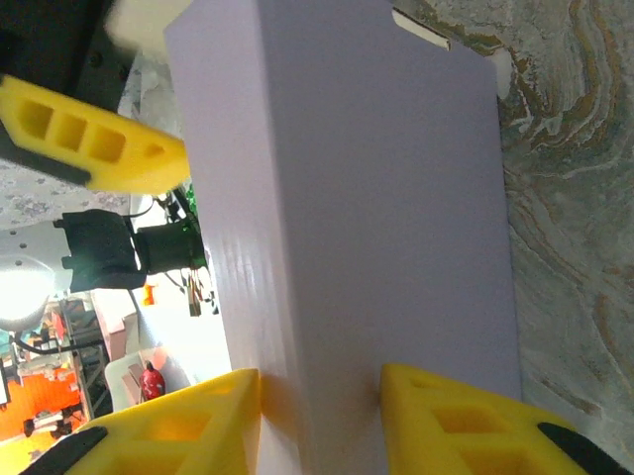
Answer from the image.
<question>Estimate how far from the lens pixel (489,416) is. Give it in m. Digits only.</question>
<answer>0.069</answer>
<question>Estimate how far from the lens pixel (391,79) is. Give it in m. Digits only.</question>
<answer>0.100</answer>
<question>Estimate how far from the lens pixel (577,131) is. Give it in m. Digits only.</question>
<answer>0.152</answer>
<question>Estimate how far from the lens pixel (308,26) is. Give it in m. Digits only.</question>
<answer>0.078</answer>
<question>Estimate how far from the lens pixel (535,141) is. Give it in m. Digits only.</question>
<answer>0.165</answer>
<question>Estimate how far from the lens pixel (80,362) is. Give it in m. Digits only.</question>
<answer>3.140</answer>
